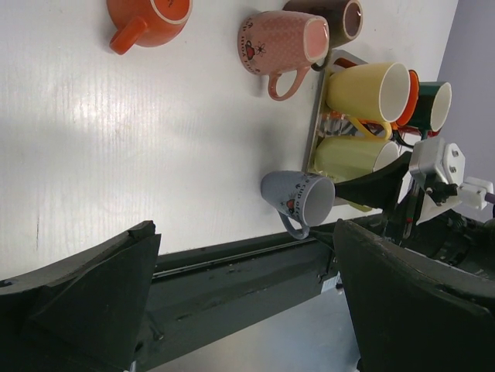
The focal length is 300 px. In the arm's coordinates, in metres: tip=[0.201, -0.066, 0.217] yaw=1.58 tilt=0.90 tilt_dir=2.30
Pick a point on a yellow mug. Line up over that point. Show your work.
Yellow mug: at (370, 92)
Going straight down, the gripper lands at: (103, 158)
Error right in the picture ≈ 0.326 m
Error up in the picture ≈ 0.053 m
Picture right, in the arm's axes = (cos(yaw), sin(yaw)) = (cos(1.58), sin(1.58)) = (-0.009, 1.000)
Picture up, in the arm's axes = (-sin(yaw), cos(yaw)) = (-1.000, -0.009)
Move = error right × picture right + error up × picture up = 0.326 × (-0.009, 1.000) + 0.053 × (-1.000, -0.009) = (-0.056, 0.326) m
New position = tip + move = (0.201, -0.066) + (-0.056, 0.326) = (0.145, 0.260) m
Length of the move = √((-0.056)² + 0.326²) = 0.331 m
Lined up already (within 0.02 m)? 0.331 ≥ 0.02, so no
